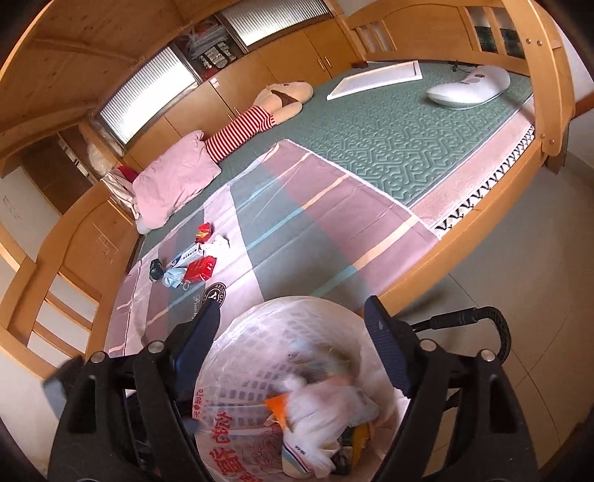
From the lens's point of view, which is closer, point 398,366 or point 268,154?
point 398,366

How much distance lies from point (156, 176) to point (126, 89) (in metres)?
0.857

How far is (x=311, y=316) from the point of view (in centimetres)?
24.6

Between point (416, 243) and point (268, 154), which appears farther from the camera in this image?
point (268, 154)

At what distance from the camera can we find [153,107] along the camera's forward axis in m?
1.195

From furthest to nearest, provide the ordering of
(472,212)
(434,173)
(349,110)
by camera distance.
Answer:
(349,110) > (434,173) > (472,212)

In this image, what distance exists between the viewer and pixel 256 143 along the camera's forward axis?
3.392ft

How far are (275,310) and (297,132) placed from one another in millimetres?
783

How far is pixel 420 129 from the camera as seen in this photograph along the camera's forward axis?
1.537 ft

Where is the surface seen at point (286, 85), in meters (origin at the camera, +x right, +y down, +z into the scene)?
(-0.047, -0.883, 1.084)

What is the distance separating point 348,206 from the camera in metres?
0.424

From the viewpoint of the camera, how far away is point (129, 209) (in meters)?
1.150

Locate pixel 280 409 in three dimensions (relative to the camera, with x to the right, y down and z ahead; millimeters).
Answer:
(-19, 241, 261)

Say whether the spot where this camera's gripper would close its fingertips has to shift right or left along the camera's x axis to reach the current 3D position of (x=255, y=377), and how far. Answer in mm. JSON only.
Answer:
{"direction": "left", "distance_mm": 61}

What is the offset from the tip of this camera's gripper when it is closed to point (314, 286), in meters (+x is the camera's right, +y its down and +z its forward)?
(0.030, 0.034, 0.220)

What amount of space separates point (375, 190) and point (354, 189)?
0.155 feet

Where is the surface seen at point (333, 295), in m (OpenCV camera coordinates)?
(0.057, 0.080, 0.324)

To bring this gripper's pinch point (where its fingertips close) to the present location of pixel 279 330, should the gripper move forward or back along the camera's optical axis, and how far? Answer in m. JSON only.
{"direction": "forward", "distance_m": 0.156}

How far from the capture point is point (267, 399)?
0.977ft

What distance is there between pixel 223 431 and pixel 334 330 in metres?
0.224

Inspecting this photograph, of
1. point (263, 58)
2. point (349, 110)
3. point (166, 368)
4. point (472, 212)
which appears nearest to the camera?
point (166, 368)

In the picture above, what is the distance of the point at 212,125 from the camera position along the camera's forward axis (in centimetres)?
135.6

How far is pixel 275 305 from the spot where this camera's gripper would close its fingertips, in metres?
0.139

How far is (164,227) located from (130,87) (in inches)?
45.44

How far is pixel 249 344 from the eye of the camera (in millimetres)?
289

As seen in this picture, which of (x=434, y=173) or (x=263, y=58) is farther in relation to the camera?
(x=263, y=58)

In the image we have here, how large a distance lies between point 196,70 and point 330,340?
1758mm
